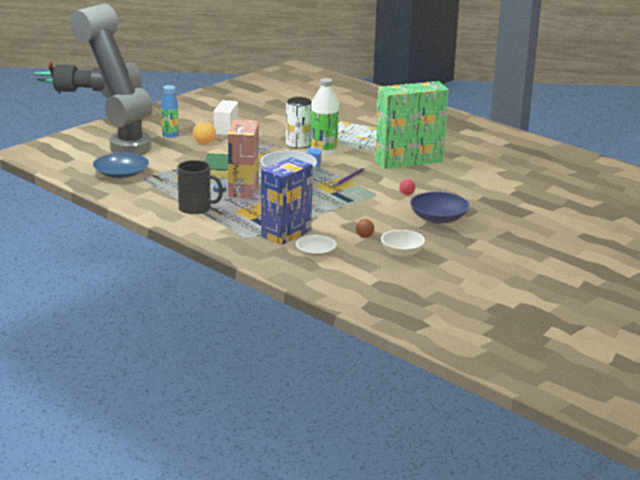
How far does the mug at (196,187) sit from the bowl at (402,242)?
0.49 meters.
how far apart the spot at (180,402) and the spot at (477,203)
0.94 meters.
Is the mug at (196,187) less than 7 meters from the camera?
Yes.
